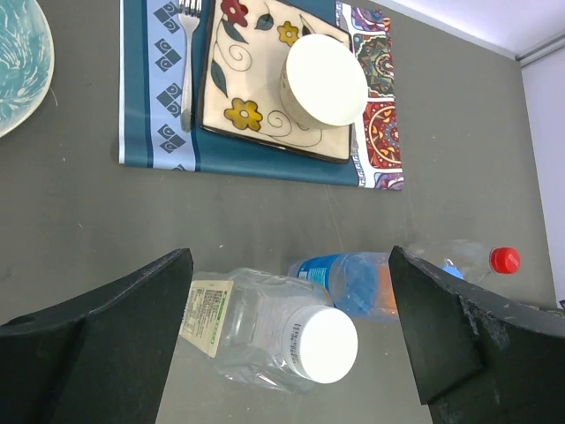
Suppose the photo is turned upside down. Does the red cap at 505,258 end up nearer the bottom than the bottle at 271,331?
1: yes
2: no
1
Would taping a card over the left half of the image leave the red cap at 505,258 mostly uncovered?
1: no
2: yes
2
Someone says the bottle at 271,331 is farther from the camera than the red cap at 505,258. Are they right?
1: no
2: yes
1
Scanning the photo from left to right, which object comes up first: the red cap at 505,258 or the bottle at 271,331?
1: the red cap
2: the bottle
2
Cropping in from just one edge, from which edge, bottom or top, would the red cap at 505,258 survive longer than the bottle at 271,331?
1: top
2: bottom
2
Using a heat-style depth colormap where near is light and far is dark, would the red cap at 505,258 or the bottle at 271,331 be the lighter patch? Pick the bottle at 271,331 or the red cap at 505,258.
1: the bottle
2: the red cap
1
